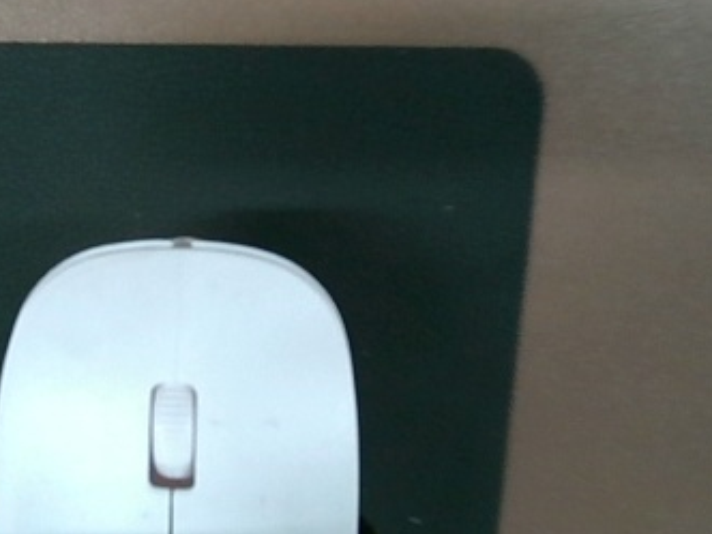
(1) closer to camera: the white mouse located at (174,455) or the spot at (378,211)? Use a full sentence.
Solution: Between the white mouse located at (174,455) and the spot at (378,211), the one more in the foreground is the white mouse located at (174,455).
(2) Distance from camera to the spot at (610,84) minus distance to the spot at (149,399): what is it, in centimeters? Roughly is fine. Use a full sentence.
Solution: Compared with the spot at (149,399), the spot at (610,84) is farther from the lens by 6 cm.
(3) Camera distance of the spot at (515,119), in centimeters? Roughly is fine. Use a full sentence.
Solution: The distance from the camera to the spot at (515,119) comes out to 18 cm.
